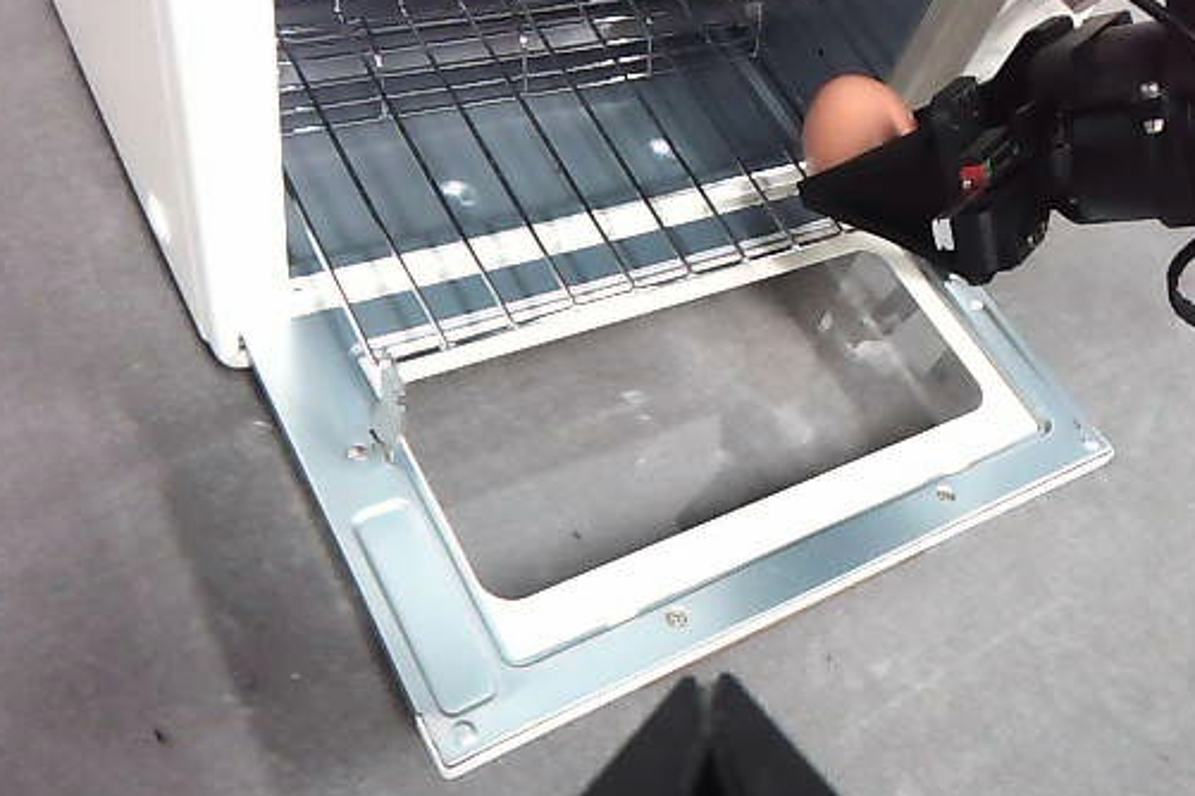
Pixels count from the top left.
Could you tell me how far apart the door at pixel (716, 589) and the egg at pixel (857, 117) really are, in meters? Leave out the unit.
0.193

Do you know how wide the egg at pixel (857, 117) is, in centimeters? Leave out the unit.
4.1

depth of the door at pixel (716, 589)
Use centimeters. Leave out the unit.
37.0

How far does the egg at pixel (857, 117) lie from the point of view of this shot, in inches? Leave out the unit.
16.6

